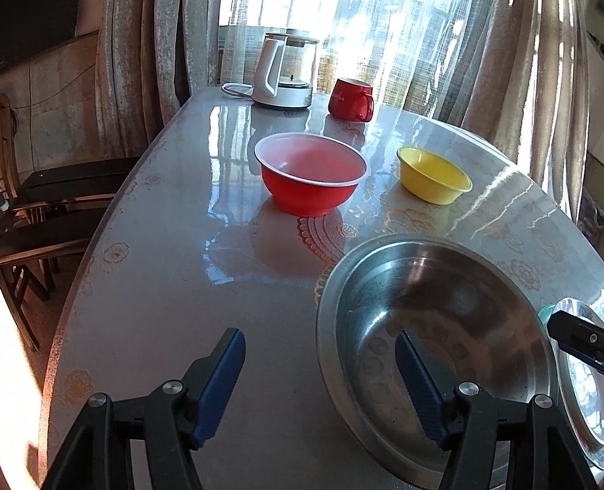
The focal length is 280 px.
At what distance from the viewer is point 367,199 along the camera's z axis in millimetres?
319

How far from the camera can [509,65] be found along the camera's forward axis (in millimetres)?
692

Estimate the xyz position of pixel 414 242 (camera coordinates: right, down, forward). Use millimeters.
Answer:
(79, -2, 184)

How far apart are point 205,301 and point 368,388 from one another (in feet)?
0.416

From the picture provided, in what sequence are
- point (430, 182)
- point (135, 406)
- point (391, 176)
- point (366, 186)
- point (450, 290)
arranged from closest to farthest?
point (135, 406)
point (450, 290)
point (430, 182)
point (366, 186)
point (391, 176)

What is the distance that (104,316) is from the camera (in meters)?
0.161

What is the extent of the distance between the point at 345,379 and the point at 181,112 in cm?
55.1

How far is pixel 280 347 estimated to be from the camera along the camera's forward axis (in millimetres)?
171

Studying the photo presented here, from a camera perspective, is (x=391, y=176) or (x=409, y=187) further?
(x=391, y=176)

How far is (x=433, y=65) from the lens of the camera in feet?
2.803

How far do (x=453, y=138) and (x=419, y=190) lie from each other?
0.486 meters

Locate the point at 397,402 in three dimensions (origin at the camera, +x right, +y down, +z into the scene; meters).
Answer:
(0.059, 0.100, 0.147)

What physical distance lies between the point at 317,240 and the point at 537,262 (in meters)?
0.330

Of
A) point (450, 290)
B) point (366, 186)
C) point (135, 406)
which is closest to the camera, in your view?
point (135, 406)

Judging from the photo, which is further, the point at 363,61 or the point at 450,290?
the point at 363,61

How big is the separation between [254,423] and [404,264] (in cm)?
14.4

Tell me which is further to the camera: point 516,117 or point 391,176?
point 516,117

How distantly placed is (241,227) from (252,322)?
99 millimetres

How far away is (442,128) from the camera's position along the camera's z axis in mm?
718

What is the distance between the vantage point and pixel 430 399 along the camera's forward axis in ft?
0.229

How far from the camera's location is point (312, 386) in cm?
15.4

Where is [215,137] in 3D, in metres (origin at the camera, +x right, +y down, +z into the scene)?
(-0.134, -0.166, 0.388)

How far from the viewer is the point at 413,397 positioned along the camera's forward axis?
83 millimetres
